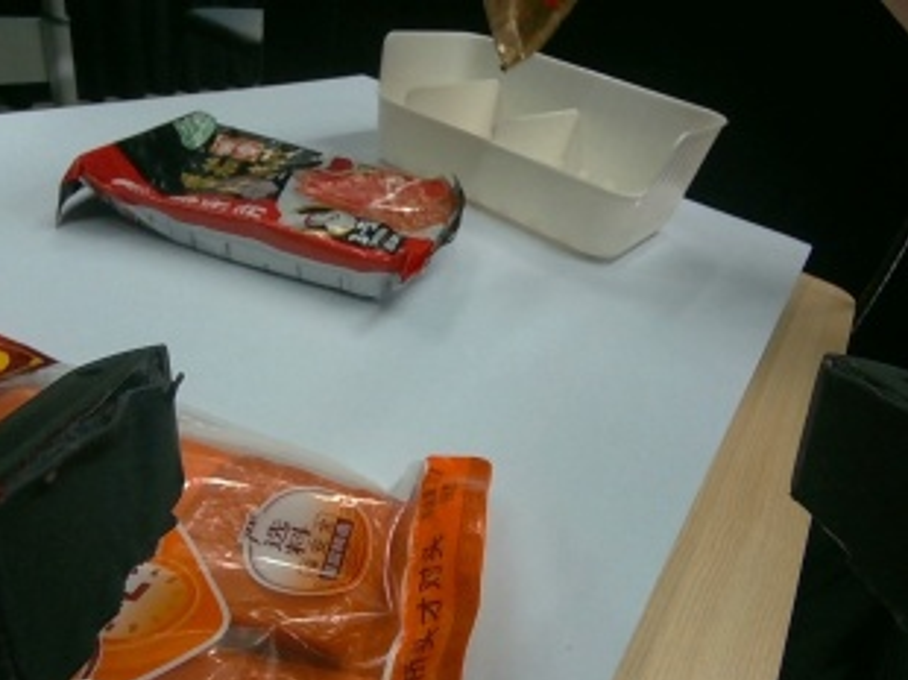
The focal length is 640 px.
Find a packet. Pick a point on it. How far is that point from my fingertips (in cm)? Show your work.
Where the fingertips would meet: at (485, 388), depth ≈ 11.2 cm
Packet: at (279, 206), depth ≈ 33.7 cm
Forward = object depth - fingertip depth = 33.7 - 11.2 = 22.5 cm
Right of the fingertips ≈ -8.8 cm
Down from the fingertips ≈ -8.3 cm
Total distance = sqrt(forward^2 + right^2 + down^2) = sqrt(22.5^2 + (-8.8)^2 + (-8.3)^2) = 25.5 cm
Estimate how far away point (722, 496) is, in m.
0.289
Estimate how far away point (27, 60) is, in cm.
159.1
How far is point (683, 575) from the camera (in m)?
0.246
